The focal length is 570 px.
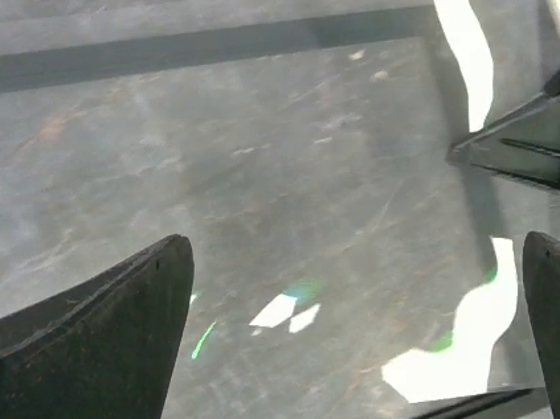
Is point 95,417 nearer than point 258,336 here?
Yes

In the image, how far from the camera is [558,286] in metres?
0.115

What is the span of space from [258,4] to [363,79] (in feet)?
0.329

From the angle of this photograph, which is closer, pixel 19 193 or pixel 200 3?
pixel 19 193

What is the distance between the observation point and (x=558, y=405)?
11.8cm

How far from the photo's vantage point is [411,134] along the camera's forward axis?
1.480 ft

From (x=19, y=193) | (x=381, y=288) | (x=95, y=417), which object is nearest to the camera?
(x=95, y=417)

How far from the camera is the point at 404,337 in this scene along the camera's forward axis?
17.08 inches

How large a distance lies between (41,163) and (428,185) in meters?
0.281

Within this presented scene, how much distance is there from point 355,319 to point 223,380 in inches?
4.06

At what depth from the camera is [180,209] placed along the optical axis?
1.380 ft

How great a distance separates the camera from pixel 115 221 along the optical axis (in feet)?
1.357

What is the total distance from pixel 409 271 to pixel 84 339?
36.7cm

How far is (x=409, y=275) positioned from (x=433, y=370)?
0.075 m

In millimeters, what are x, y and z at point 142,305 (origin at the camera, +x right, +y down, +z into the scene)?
(-27, 19, 121)

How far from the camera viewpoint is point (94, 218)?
41.2cm

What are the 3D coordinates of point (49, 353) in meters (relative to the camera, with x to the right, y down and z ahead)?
(-0.032, 0.020, 0.088)

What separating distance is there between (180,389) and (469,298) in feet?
0.738

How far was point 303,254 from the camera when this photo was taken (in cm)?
43.0

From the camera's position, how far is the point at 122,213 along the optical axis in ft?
1.361

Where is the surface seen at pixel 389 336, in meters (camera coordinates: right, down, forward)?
(0.084, 0.096, 0.432)

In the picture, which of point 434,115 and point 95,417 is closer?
point 95,417

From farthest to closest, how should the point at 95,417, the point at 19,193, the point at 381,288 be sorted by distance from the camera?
the point at 381,288
the point at 19,193
the point at 95,417
